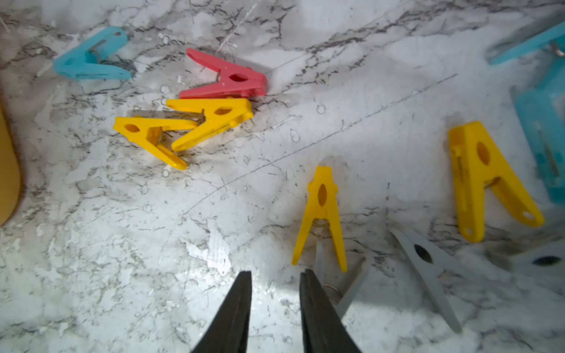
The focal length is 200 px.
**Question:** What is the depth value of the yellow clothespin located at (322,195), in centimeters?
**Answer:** About 11.0cm.

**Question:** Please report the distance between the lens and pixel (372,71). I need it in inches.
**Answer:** About 4.6in.

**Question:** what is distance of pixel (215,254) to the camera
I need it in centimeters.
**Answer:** About 13.1cm.

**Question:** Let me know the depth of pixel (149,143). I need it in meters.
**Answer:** About 0.126m.

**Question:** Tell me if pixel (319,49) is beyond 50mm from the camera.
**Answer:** Yep.

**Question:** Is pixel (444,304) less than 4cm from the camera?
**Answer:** Nope.

